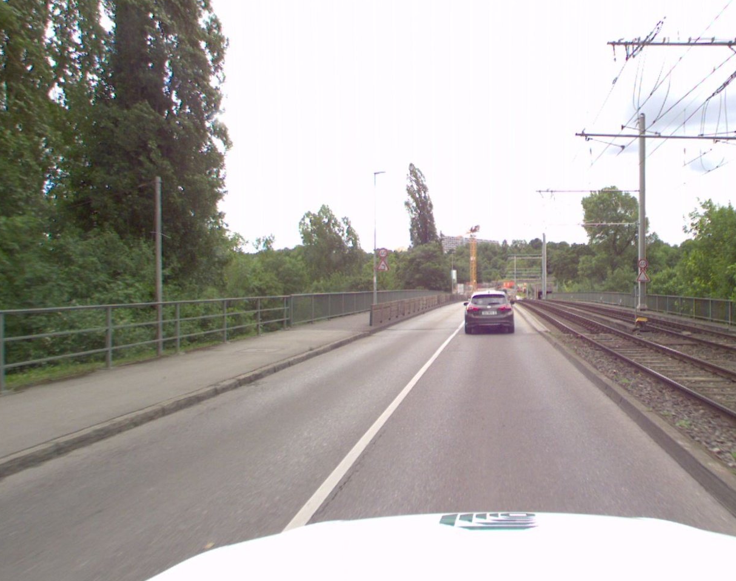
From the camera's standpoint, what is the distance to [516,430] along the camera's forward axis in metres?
6.34

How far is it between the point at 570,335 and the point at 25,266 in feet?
46.5

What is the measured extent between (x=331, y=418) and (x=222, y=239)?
655 inches

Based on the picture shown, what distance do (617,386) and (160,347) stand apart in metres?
12.8

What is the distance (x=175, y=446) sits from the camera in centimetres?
676

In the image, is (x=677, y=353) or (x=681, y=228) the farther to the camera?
(x=681, y=228)

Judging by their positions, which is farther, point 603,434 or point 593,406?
point 593,406

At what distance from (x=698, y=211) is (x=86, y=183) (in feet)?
83.3

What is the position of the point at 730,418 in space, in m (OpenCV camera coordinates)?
(4.41, 1.55, 6.45)

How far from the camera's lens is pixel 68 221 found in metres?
20.4

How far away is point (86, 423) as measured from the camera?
7.56 metres

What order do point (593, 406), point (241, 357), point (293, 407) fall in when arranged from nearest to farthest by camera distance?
point (593, 406)
point (293, 407)
point (241, 357)

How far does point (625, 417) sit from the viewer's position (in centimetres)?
667

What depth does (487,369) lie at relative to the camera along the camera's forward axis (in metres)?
11.1

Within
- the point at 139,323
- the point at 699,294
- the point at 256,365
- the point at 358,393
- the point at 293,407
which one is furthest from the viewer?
the point at 699,294

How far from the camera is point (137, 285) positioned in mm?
16091

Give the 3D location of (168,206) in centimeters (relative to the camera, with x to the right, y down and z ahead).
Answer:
(-613, -267, 2049)

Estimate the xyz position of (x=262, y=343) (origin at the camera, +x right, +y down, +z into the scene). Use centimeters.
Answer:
(-267, 143, 1688)

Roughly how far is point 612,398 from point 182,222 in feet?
53.1

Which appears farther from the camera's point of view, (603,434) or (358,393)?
(358,393)

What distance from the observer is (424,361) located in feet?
41.9

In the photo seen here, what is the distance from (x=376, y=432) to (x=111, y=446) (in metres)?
2.80

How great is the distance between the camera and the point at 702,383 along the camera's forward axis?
9.42 metres
